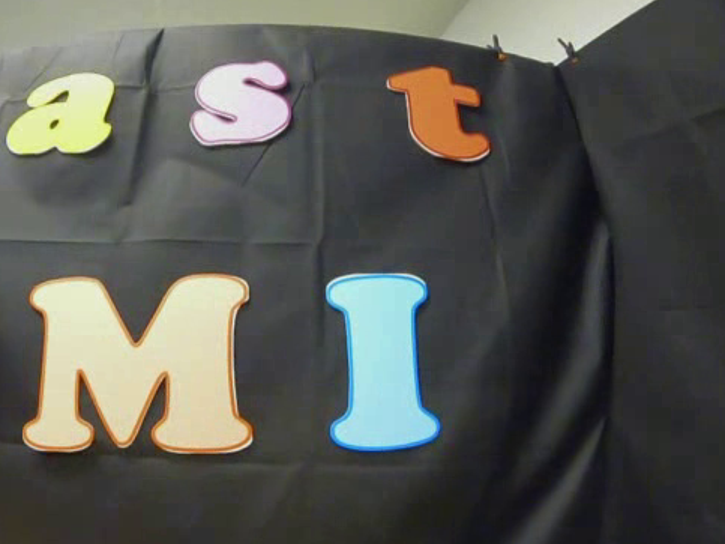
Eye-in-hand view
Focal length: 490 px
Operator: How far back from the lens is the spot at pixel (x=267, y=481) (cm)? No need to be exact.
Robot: roughly 65 cm
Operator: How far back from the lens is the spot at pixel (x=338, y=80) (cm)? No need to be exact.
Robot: roughly 95 cm
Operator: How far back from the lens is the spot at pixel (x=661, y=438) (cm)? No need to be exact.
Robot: roughly 72 cm
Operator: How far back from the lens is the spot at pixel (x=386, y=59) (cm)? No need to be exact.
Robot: roughly 101 cm
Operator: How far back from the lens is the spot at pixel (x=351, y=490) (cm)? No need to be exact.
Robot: roughly 67 cm
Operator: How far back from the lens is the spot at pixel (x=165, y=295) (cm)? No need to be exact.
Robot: roughly 72 cm
